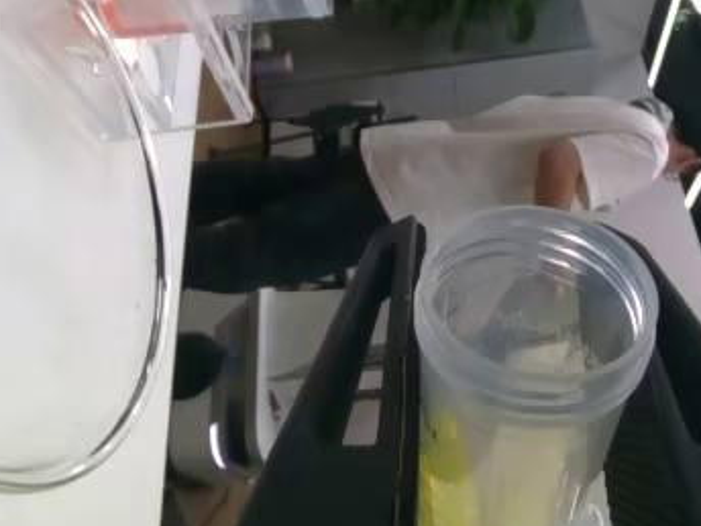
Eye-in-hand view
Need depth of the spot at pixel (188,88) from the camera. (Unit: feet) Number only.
1.5

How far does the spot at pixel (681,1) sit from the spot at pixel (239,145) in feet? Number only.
10.6

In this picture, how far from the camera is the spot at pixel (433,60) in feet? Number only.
10.7

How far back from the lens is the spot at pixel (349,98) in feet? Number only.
11.3

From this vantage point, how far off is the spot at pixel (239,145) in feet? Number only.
10.0

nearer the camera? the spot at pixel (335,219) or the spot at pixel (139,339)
spot at pixel (139,339)

